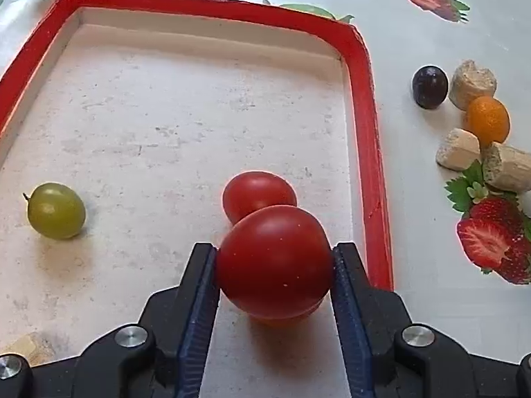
Q: Relative to the dark grape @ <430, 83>, is the red tomato @ <273, 258> farther from or closer to the camera?
A: closer
Q: Which direction, right or left, gets the orange fruit @ <488, 120> over to the red tomato @ <273, 258>?
A: left
Q: Which direction, right or left, gets the red tomato @ <273, 258> over to the dark grape?
A: right
Q: Is the red tomato @ <273, 258> more than 7cm wide from edge to edge?
A: no
Q: Depth from the camera, the orange fruit @ <488, 120> as reference: is the red tomato @ <273, 258> farther or closer?
A: closer
Q: For moving the dark grape to the red tomato @ <273, 258>, state the direction in the image: up or down.
A: down
Q: Moving the red tomato @ <273, 258> toward the orange fruit @ <488, 120>: up or down, as seen in the picture?
A: up
